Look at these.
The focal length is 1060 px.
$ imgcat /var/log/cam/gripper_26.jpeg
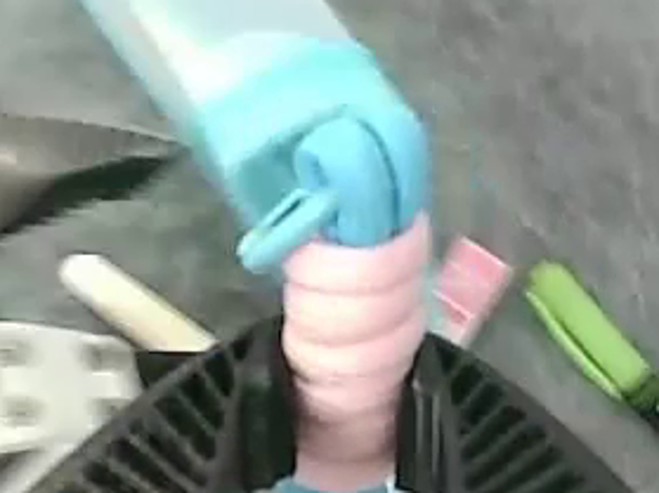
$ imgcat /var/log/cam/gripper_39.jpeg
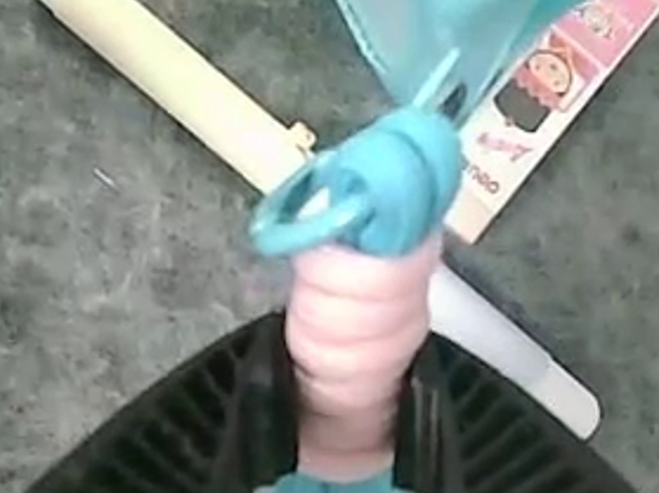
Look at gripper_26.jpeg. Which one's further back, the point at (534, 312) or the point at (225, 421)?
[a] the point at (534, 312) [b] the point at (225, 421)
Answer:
[a]
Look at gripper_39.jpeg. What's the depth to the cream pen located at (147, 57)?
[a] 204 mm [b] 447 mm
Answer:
[a]
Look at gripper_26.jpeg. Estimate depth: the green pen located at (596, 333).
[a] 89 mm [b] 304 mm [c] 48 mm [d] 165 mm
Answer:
[b]
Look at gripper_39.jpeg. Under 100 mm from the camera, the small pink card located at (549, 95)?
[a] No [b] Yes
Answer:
[a]
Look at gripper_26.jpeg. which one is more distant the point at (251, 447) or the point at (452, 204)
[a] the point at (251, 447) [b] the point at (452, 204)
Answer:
[b]
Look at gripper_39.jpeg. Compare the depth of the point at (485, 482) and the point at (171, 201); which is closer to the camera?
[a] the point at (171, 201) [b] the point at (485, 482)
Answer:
[b]
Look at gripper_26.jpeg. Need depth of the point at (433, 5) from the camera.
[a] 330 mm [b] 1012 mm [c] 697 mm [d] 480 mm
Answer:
[a]
